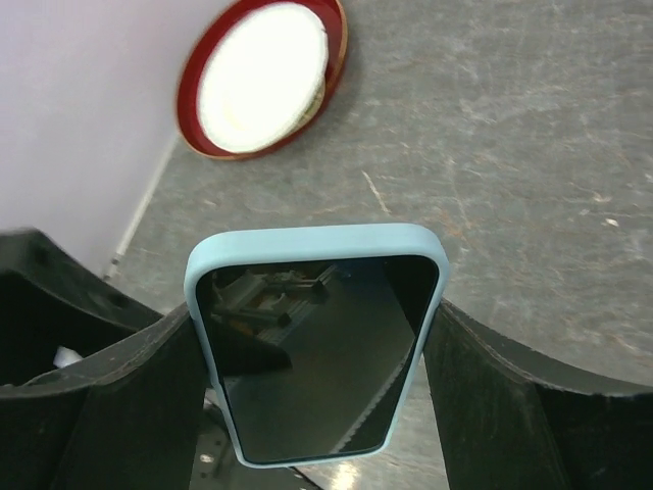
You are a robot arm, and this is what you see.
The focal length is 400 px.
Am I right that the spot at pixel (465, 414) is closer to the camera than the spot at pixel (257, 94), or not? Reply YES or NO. YES
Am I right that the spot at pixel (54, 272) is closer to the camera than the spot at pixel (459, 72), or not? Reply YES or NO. YES
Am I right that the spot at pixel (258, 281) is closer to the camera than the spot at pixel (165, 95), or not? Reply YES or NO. YES
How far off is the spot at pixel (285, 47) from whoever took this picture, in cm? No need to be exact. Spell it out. fifty-two centimetres
